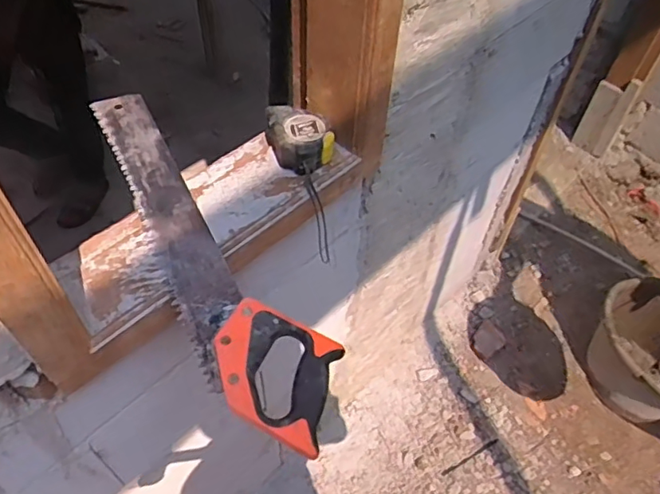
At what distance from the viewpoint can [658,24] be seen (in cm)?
199.6

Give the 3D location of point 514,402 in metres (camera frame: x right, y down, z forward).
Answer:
(0.490, 0.413, 1.488)

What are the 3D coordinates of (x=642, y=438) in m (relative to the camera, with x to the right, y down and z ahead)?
(0.774, 0.476, 1.392)

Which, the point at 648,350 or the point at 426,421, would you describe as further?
the point at 426,421

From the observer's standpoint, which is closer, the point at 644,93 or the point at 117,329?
the point at 117,329

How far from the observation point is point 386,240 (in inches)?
40.52

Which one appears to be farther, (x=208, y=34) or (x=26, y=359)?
(x=208, y=34)

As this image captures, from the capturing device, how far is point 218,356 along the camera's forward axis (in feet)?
1.812

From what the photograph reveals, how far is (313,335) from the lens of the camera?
569mm

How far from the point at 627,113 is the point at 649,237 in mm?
614

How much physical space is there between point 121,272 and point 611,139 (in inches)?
84.07

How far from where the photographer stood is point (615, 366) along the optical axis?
1086 mm

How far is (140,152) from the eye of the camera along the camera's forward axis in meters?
0.719

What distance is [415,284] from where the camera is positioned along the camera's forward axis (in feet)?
4.335

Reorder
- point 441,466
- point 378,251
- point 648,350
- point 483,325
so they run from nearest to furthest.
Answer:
point 378,251 < point 648,350 < point 441,466 < point 483,325

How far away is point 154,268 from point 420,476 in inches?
41.04

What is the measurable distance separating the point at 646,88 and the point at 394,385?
1.541 metres

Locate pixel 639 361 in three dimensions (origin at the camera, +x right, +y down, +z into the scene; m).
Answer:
(0.684, 0.253, 1.239)

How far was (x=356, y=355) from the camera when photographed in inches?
52.07

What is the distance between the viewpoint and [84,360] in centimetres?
55.8

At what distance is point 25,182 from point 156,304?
5.425 ft

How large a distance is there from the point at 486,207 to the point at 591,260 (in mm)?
572

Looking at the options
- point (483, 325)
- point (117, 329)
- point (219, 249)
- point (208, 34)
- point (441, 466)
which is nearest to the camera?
point (117, 329)
